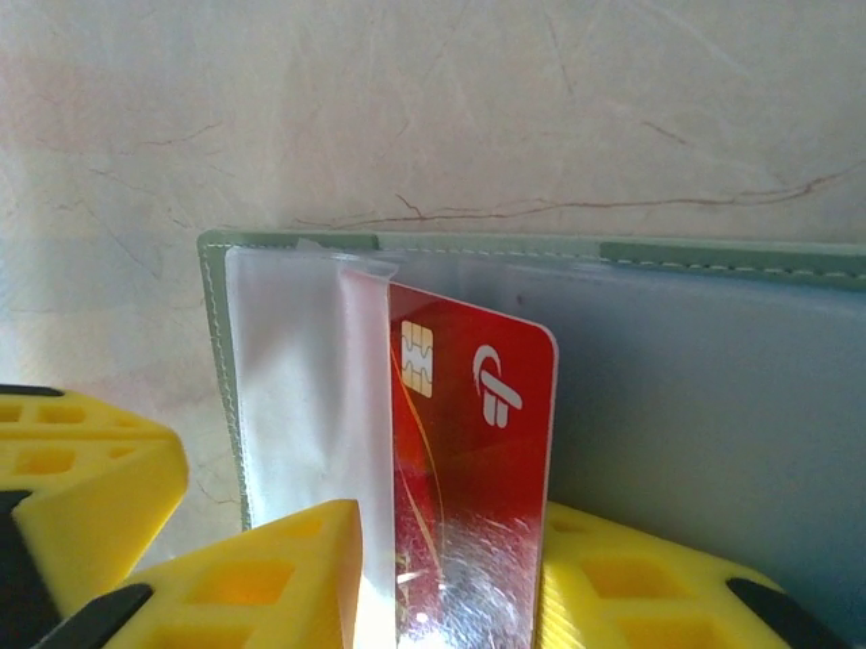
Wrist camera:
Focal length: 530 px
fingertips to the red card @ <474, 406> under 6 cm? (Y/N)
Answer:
Y
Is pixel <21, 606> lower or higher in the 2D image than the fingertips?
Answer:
lower
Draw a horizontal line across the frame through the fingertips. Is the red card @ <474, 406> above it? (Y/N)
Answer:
Y
